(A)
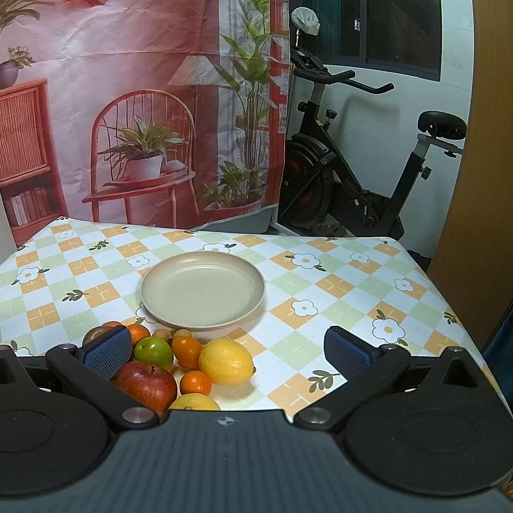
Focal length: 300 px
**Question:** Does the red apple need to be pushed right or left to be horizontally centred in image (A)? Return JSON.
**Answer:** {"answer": "right"}

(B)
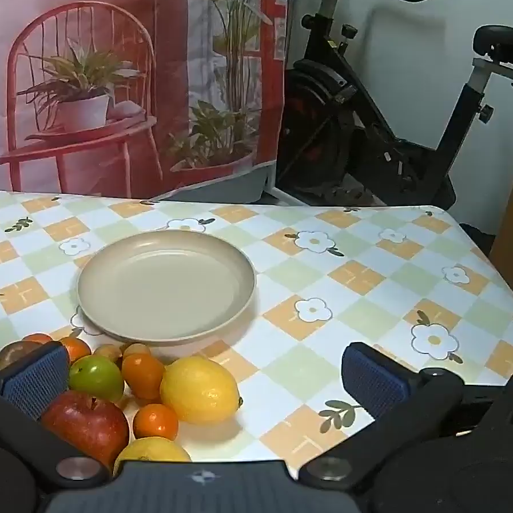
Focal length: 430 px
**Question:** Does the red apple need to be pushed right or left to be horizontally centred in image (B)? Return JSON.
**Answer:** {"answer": "right"}

